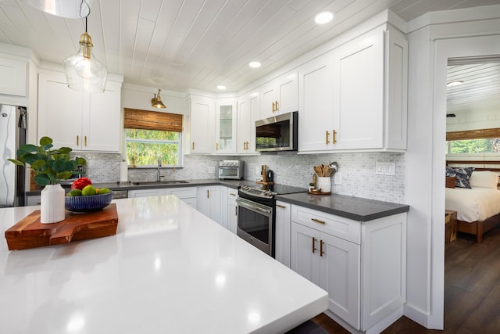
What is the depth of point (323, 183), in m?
2.439
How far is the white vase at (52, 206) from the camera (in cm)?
101.6
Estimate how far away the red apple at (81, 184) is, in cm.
132.7
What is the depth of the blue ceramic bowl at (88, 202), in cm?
121.4
